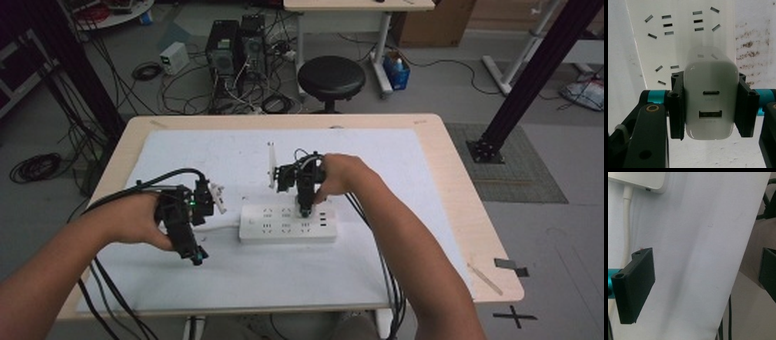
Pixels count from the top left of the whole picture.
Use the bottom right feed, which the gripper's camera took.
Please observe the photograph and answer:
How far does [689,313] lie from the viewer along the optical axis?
0.815 ft

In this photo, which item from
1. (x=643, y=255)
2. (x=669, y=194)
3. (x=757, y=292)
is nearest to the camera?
(x=643, y=255)

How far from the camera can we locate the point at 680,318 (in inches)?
9.83

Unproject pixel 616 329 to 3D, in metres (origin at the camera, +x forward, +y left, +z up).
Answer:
(0.248, 0.124, -0.121)

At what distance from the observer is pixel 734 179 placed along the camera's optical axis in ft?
0.667

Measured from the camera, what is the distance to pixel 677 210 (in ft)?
0.687

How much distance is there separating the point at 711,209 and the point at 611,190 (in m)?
0.134

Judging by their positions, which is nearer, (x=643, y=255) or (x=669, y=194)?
(x=643, y=255)

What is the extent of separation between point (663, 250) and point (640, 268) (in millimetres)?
135

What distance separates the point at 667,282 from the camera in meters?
0.234

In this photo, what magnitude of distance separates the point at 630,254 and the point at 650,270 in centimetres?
12.9

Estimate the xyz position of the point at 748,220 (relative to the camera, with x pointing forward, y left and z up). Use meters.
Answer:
(0.217, -0.081, 0.051)

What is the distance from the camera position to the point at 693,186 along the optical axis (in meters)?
0.203

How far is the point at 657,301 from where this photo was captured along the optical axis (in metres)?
0.240

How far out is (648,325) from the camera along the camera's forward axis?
25.0 centimetres

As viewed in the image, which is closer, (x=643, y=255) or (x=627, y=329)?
(x=643, y=255)

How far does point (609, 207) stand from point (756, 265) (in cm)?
35.6
